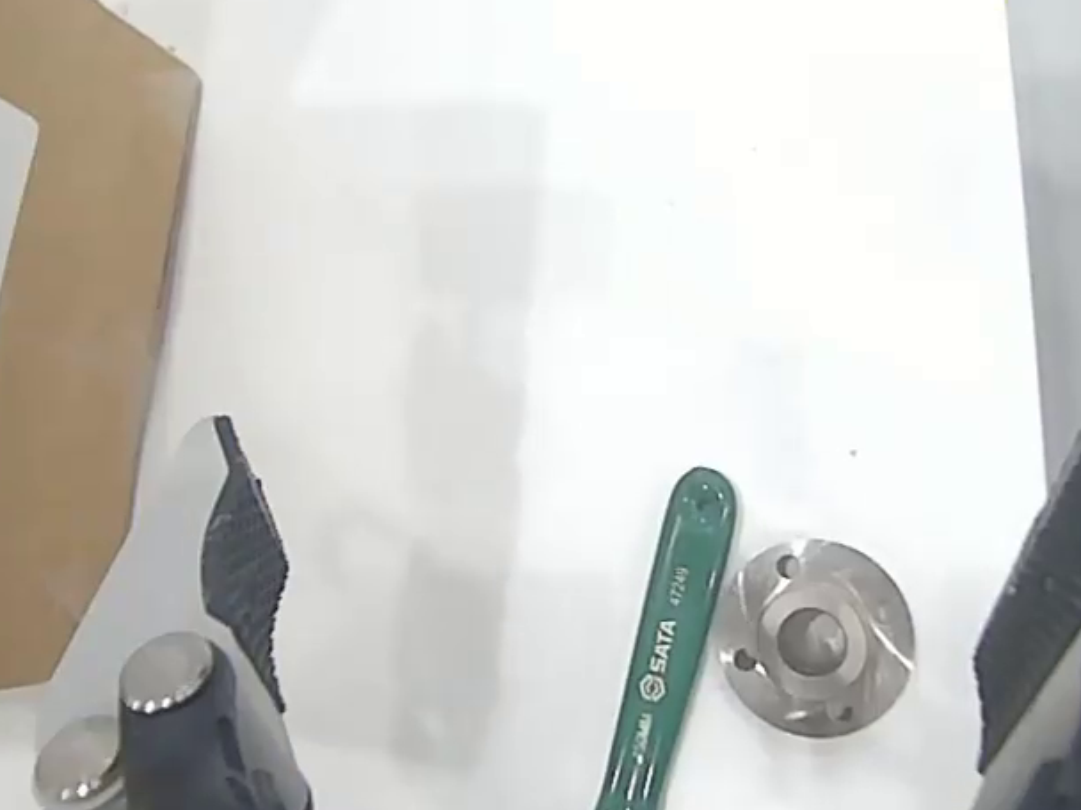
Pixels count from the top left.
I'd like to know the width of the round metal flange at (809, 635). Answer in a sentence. The breadth of the round metal flange at (809, 635) is about 5.7 cm.
